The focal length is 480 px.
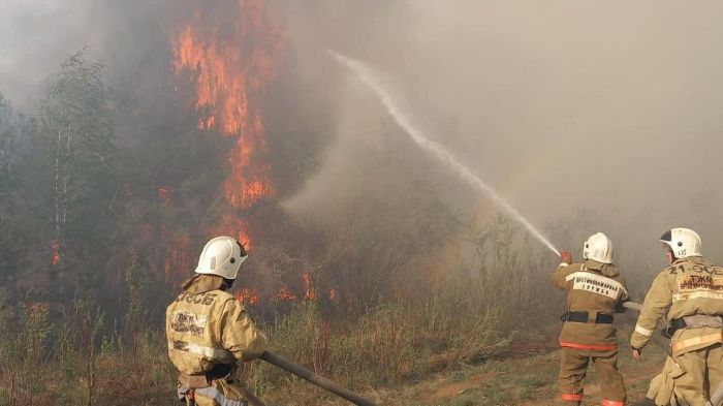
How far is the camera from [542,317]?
1232 centimetres

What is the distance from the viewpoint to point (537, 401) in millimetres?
7020

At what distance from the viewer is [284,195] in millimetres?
17375

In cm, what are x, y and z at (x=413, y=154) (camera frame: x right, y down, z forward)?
(231, -215, 2128)

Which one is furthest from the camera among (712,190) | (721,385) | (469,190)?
(712,190)

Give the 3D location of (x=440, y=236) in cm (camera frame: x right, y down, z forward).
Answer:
(278, 116, 1692)

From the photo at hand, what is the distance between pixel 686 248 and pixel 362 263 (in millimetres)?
9748

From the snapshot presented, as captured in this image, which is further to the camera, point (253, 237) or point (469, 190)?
point (469, 190)

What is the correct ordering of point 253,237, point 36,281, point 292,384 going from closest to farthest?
point 292,384
point 36,281
point 253,237

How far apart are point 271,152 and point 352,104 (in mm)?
5780

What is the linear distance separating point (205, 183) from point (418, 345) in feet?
34.5

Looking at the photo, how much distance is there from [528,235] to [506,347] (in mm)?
6976

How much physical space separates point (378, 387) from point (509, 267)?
5.98m

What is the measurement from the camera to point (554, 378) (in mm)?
8062

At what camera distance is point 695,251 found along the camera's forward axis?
4977mm

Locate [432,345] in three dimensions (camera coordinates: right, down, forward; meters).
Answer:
(1.38, 2.79, 9.38)

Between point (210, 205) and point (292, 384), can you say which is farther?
point (210, 205)

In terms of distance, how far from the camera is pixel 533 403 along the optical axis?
273 inches

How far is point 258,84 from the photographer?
72.4 feet

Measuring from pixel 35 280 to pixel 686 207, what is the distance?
29.9 m

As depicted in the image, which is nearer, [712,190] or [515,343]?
[515,343]

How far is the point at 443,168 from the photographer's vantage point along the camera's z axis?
830 inches

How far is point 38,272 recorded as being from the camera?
12.6 m
